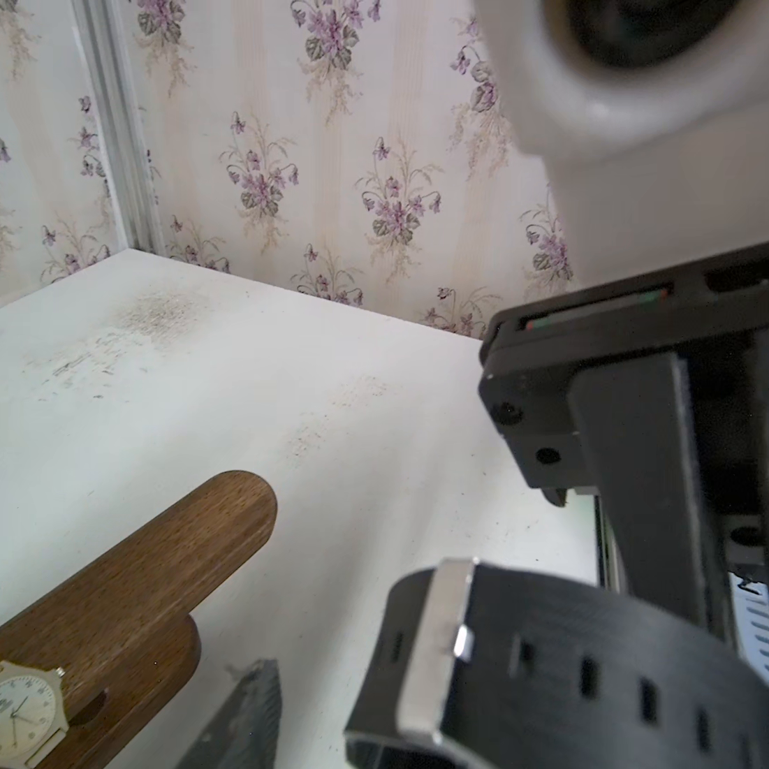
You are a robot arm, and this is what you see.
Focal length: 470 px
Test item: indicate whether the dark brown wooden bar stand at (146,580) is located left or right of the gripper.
left

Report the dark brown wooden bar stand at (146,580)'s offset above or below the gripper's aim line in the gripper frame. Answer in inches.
down: 3.8 inches

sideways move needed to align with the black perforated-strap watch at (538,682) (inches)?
right: 0.7 inches

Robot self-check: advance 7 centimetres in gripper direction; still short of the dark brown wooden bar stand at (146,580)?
yes

